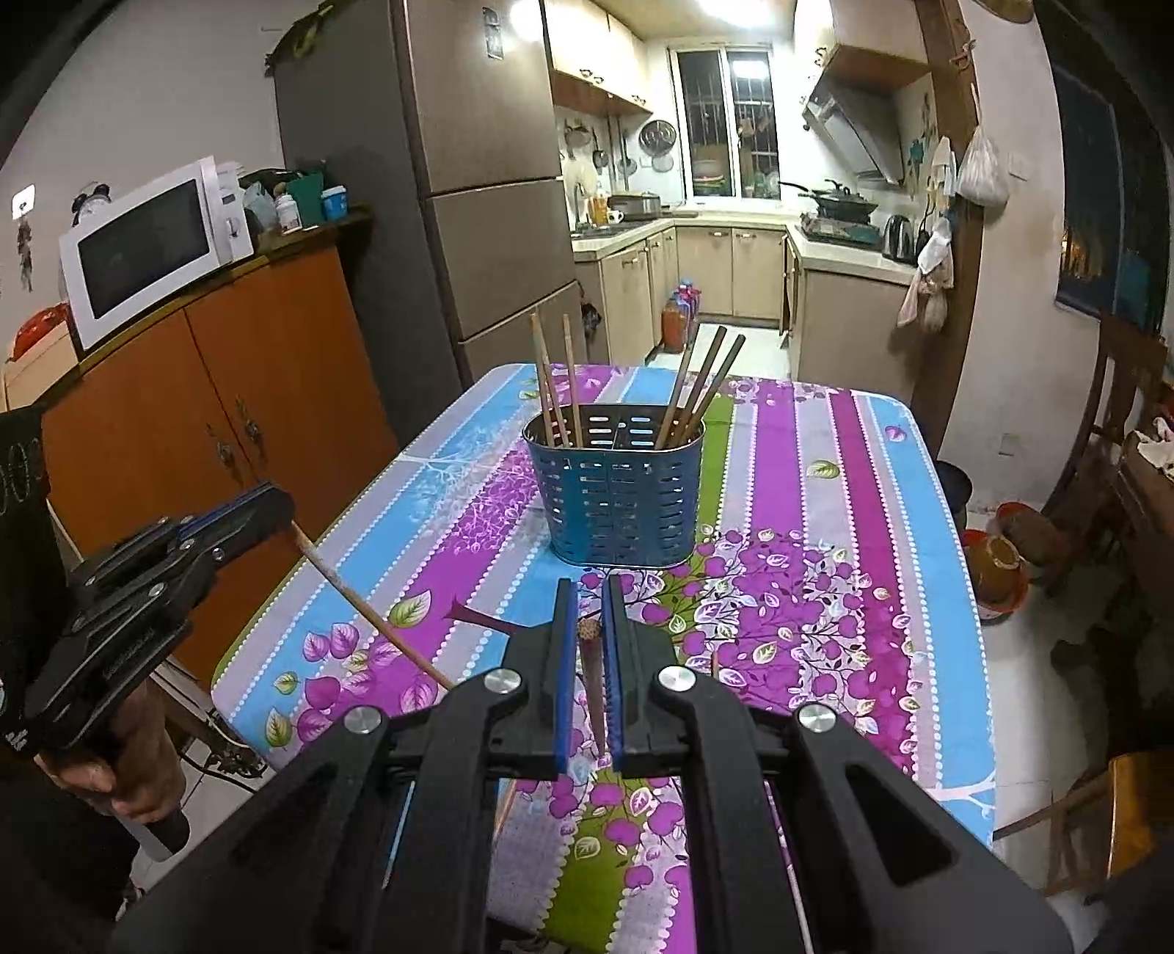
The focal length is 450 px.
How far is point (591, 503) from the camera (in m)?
0.39
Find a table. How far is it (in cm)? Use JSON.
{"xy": [843, 515], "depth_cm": 45.1}
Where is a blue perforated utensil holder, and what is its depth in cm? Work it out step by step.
Location: (615, 499)
Edges: (538, 482), (699, 488)
Span in pixels = √((699 − 538)² + (488 − 482)²) = 161 px
Real span ≈ 14.0 cm
Depth = focal length × real span ÷ span in pixels = 450 × 14.0 ÷ 161 = 39.1 cm
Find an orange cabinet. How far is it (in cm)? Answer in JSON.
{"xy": [219, 410], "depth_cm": 65.7}
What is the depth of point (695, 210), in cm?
284.4
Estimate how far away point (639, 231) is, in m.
2.14
